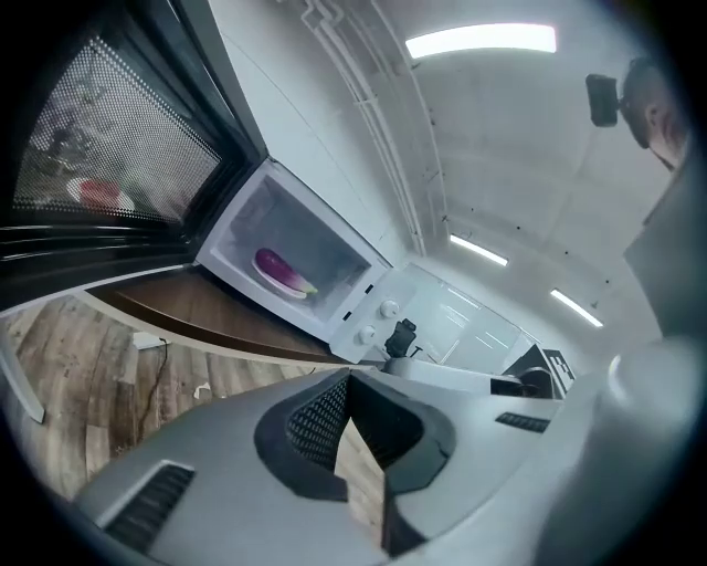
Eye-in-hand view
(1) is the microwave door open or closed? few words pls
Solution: Wide open
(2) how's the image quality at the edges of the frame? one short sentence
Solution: The wide-angle lens distorts the view and the corners fade to black.
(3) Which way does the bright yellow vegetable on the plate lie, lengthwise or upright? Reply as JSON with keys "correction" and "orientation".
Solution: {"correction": "the vegetable on the plate is purple, not yellow", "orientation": "lengthwise"}
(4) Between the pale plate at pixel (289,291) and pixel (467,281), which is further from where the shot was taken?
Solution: pixel (467,281)
